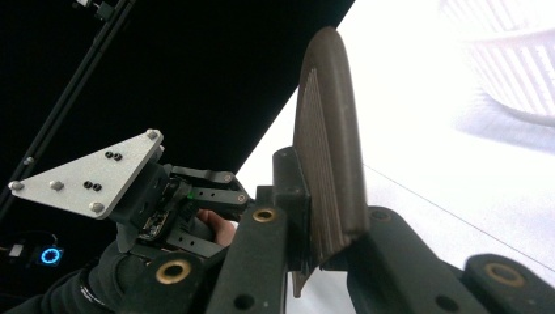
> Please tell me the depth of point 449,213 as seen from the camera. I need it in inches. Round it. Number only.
9
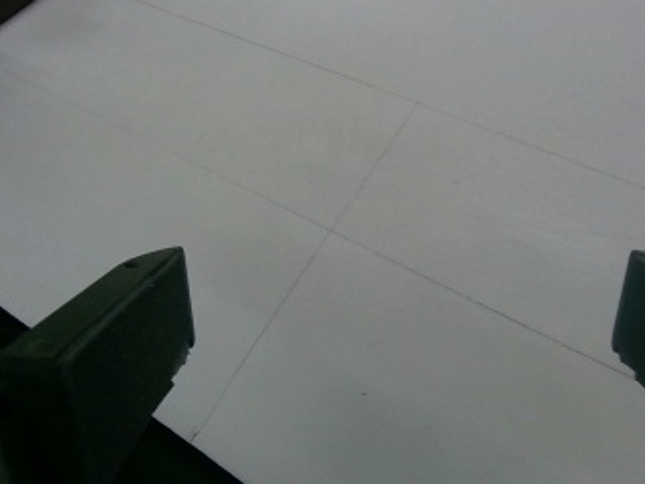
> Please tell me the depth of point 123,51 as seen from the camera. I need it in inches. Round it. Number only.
12
